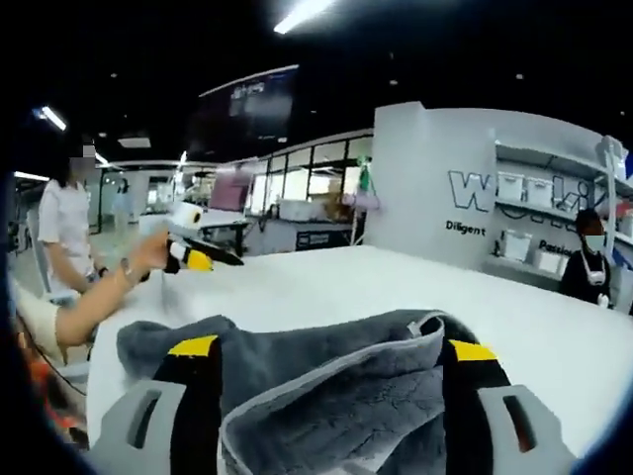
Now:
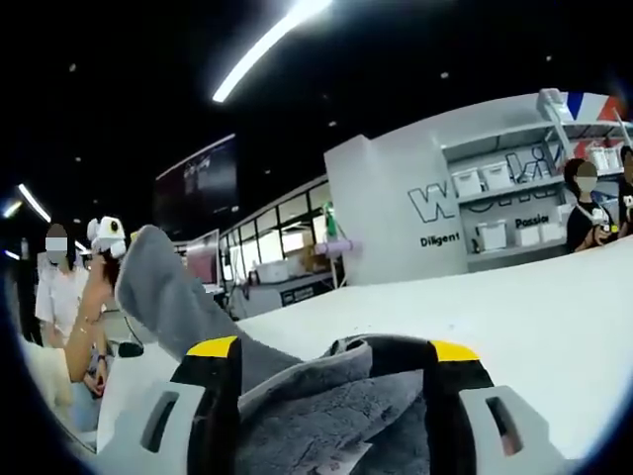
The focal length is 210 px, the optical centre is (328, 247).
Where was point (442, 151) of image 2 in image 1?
[495, 147]
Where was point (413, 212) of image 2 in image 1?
[448, 192]
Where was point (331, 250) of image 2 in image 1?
[358, 204]
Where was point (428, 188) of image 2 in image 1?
[470, 175]
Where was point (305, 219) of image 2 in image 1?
[337, 165]
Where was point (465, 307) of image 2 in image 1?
[485, 311]
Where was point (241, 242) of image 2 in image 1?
[268, 173]
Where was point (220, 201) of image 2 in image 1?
[266, 129]
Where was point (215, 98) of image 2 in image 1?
[276, 29]
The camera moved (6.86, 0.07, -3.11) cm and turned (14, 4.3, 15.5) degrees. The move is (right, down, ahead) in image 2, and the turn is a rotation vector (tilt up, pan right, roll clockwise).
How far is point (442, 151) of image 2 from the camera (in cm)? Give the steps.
Match in image 1: (495, 147)
Lens distortion: too large to triangulate
Depth by eye ≈ 167.7 cm
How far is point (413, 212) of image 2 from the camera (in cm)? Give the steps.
Match in image 1: (448, 192)
Lens distortion: too large to triangulate
Depth by eye ≈ 250.3 cm
